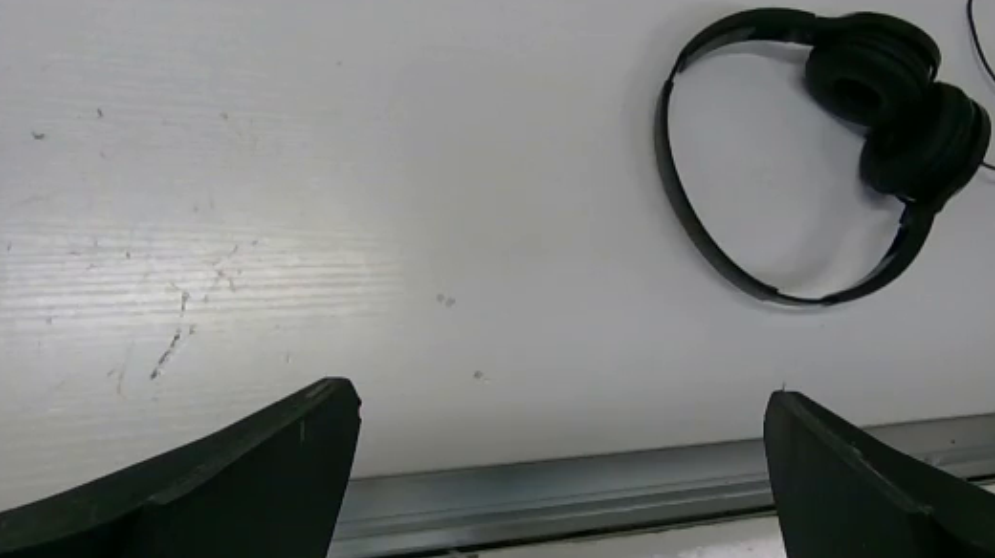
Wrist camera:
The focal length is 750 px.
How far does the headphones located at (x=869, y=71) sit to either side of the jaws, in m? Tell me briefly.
For the headphones: 0.153 m right.
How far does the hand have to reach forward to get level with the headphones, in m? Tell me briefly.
Approx. 0.272 m.
